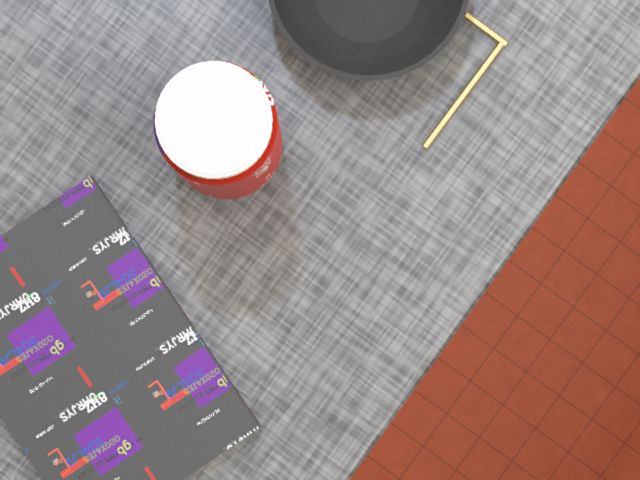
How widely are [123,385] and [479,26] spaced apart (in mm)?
288

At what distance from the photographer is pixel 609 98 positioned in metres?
1.037

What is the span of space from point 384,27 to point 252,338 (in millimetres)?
194

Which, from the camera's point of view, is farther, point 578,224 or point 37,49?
point 578,224

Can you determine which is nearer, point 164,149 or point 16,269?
point 164,149

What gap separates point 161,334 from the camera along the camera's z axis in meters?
1.020

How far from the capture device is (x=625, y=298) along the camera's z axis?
171.4 cm

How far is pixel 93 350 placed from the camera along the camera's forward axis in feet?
3.347

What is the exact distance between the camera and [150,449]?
1.018 meters

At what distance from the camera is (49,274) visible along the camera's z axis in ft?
3.352

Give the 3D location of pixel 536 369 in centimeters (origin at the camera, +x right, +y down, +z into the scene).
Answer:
(20.5, 12.3, 171.1)

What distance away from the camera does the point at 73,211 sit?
1.023m

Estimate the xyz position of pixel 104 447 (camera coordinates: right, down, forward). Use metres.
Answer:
(-0.122, 0.117, 1.018)

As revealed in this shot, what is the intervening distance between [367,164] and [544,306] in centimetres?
71.1

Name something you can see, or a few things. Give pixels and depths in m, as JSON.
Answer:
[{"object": "hex key", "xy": [472, 81], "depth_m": 1.034}]

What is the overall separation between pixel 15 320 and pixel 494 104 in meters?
0.300

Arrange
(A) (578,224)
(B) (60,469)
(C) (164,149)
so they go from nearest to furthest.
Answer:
(C) (164,149)
(B) (60,469)
(A) (578,224)

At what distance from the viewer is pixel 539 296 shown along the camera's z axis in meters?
1.714
